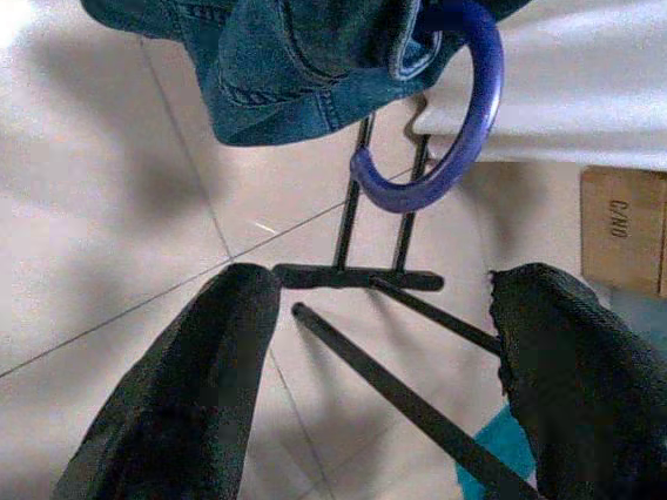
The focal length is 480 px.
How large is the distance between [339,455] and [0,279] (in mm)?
668

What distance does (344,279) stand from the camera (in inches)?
32.16

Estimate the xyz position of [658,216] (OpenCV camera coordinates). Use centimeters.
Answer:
(74.7, -7.7, 104.6)

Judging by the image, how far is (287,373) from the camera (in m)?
0.832

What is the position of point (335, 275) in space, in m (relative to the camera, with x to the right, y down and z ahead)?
(0.003, 0.043, 0.804)

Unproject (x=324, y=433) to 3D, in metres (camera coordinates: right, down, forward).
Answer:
(-0.016, 0.352, 0.914)

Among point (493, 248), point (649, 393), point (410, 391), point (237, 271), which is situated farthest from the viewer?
point (493, 248)

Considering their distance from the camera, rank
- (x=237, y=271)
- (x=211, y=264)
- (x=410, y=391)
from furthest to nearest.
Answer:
(x=211, y=264) > (x=410, y=391) > (x=237, y=271)

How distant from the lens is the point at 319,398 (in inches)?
34.86

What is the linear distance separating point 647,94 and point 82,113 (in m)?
0.657

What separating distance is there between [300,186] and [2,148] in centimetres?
39.0

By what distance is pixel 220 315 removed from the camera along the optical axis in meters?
0.078

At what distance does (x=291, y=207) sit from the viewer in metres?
0.759

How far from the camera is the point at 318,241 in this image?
31.21 inches

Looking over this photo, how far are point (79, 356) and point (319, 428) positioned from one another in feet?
1.473

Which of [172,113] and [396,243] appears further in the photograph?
[396,243]

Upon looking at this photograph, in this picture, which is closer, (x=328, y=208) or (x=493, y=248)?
(x=328, y=208)

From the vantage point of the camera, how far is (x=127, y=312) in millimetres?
679

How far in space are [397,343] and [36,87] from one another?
736 millimetres

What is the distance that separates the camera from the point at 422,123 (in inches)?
31.19

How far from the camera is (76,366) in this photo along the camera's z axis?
0.664m

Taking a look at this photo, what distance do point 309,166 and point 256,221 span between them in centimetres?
12.3
